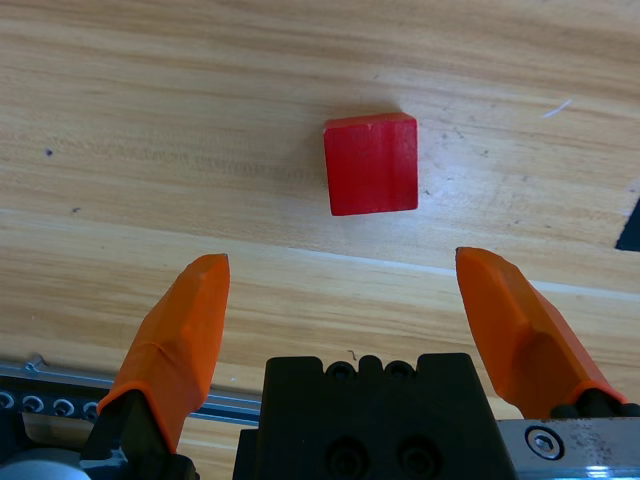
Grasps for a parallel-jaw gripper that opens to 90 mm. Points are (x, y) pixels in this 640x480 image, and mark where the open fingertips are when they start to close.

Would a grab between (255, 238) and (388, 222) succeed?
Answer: No

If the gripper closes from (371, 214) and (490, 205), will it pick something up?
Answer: No

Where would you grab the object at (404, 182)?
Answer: [[306, 165], [430, 152]]

